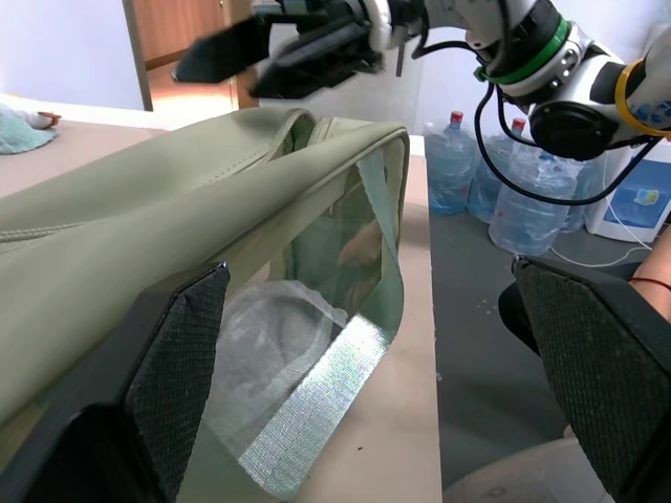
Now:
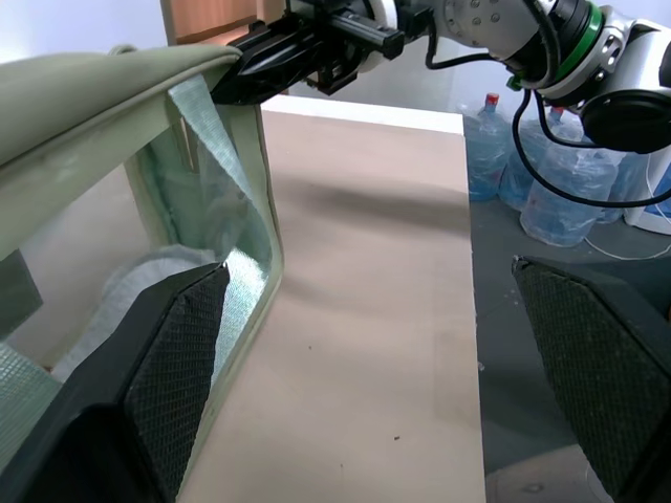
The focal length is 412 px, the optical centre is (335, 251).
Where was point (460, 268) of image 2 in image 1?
[420, 286]
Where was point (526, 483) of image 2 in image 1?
[492, 487]
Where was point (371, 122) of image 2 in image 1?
hidden
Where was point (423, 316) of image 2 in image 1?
hidden
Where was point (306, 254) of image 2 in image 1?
hidden
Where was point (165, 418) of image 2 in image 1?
on the gripper
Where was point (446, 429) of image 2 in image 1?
[404, 437]
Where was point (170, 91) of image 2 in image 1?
moved
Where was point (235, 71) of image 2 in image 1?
moved
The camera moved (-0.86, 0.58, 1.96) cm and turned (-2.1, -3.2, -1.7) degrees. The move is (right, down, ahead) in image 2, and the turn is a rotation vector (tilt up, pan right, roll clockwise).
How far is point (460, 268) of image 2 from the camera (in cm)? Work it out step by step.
In image 1: (420, 286)
Lens distortion: small
With the camera's turn undone = (420, 286) rotated by (2.1, 3.2, 1.7) degrees = (443, 274)
Parallax in x = 443 - 460 = -17 px
Pixels from centre = 443 - 335 = 108 px
Depth = (focal length * move right - pixels from centre * move ahead) / parallax = (412 * (-0.86) - 108 * 1.96) / (-17) = (-354.32 - 211.68) / (-17) = -566 / (-17) = 33.3 cm
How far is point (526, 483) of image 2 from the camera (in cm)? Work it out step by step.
In image 1: (492, 487)
Lens distortion: too large to triangulate
Estimated depth ≈ 38.0 cm
